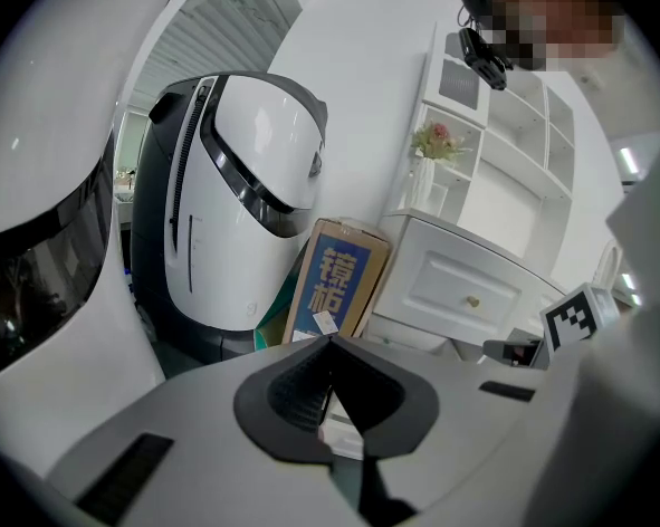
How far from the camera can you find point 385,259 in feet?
1.030

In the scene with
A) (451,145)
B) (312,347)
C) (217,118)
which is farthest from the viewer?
(451,145)

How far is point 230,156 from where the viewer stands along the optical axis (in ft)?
1.119

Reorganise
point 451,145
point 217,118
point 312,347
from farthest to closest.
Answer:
point 451,145
point 217,118
point 312,347

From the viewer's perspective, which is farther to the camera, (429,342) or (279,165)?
(429,342)

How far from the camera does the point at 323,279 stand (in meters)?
0.346

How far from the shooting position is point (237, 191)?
14.45 inches

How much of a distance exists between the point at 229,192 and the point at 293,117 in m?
0.263

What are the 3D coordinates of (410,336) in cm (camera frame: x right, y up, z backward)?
(27.4, -25.1, -52.2)

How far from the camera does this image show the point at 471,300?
0.929ft

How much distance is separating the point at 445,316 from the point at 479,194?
848 millimetres

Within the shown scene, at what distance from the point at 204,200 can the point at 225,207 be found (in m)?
0.062

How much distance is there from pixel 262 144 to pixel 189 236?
0.315 m

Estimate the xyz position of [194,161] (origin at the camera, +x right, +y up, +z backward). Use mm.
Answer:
(-354, 265, -325)

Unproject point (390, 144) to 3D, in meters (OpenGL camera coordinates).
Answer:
(0.320, 0.625, -0.746)

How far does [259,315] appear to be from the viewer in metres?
0.514

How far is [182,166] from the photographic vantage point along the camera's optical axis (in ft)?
1.071

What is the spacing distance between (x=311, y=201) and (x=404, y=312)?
561 millimetres

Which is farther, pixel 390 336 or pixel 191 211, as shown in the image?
pixel 390 336

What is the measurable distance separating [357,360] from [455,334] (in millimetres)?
389

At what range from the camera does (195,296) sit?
0.433 meters

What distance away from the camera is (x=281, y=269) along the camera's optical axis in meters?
0.531

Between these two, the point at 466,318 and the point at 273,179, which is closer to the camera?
the point at 466,318
